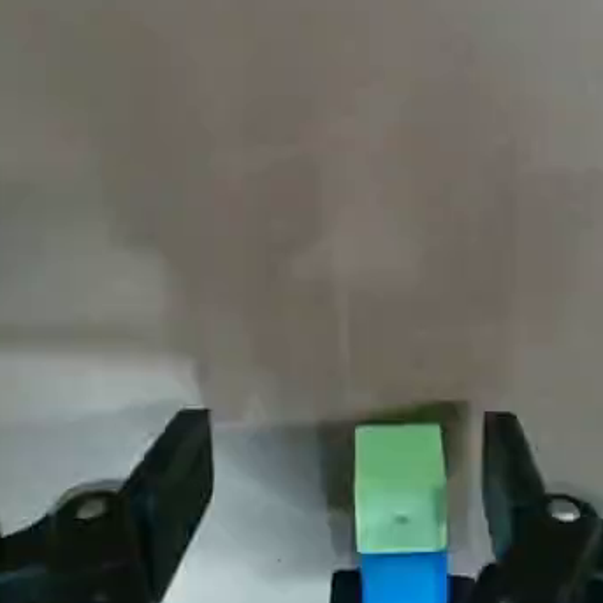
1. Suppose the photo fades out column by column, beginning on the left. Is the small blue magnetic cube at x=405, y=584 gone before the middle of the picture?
No.
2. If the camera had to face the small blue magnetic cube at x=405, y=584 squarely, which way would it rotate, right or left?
Right.
